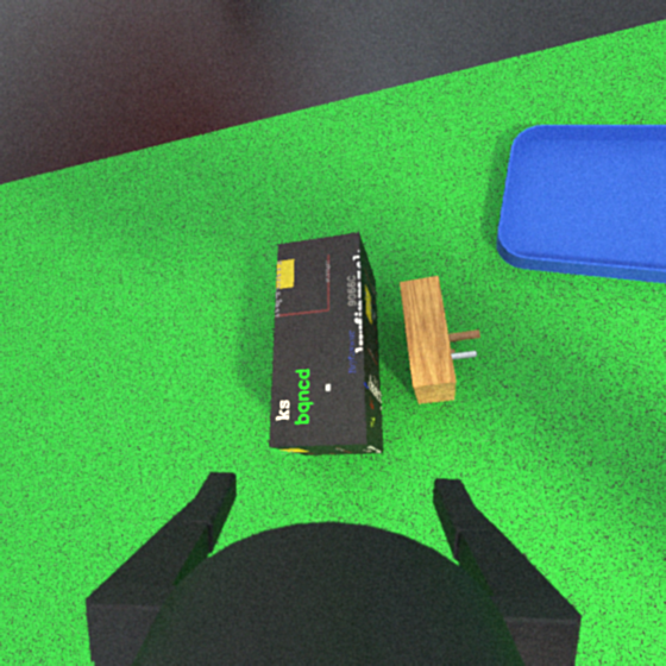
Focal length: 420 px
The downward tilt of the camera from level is 65°.
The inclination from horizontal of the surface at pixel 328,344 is 0°.
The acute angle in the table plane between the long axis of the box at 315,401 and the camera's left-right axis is 90°.
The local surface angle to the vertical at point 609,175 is 90°.
